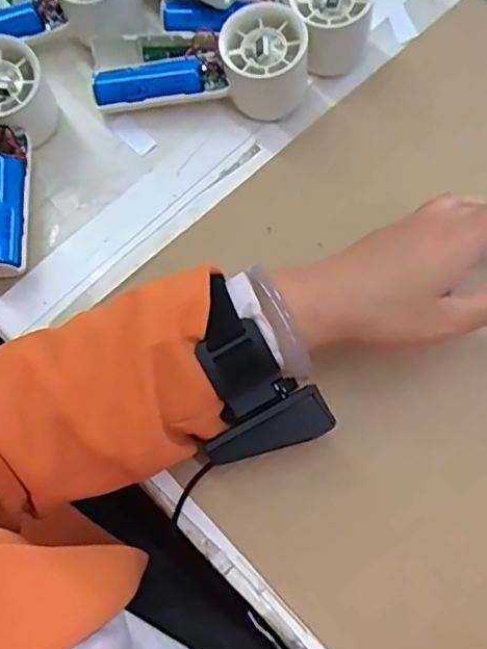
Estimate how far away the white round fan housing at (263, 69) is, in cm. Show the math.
Edges: (263, 2), (263, 121)
Real span ≈ 8.2 cm
Span in the image = 121 − 2 = 119 px
Focal length ≈ 620 px
Depth = focal length × real span / span in the image = 620 × 8.2 / 119 = 42.7 cm
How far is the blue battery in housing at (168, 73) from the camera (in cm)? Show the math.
Edges: (92, 83), (223, 68)
Real span ≈ 9.3 cm
Span in the image = √((223 − 92)² + (83 − 68)²) = 132 px
Depth = focal length × real span / span in the image = 620 × 9.3 / 132 = 43.7 cm
